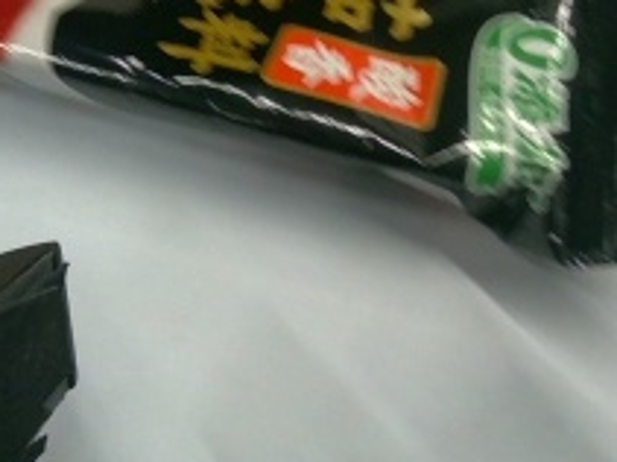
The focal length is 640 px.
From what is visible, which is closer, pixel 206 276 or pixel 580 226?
pixel 580 226

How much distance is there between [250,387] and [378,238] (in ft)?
0.140

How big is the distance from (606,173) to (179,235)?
0.089 metres

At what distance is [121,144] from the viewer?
15.2 centimetres

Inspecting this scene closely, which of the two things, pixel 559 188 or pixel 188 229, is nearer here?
pixel 559 188

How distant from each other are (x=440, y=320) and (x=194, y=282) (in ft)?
0.174

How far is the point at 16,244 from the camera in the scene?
0.141 metres

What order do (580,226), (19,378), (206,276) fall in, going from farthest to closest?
(206,276) → (580,226) → (19,378)

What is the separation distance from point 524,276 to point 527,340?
0.047 feet

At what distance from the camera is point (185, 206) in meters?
0.145

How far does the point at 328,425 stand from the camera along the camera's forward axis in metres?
0.125

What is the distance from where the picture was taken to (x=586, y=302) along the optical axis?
13.6 cm

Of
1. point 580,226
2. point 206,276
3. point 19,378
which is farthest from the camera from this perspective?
point 206,276

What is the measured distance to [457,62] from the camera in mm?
125

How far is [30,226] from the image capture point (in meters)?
0.143

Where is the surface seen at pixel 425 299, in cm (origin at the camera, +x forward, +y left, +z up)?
(13.6, -2.5, -1.5)

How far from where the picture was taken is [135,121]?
15.4 centimetres

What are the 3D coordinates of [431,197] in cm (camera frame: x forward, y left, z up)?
(14.6, -2.8, 0.8)

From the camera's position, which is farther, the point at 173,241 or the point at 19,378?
the point at 173,241

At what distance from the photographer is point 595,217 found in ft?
0.377

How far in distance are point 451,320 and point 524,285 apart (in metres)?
0.019

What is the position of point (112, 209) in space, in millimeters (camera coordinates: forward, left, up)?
(145, 44, 5)

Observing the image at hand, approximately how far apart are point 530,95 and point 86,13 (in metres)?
0.089
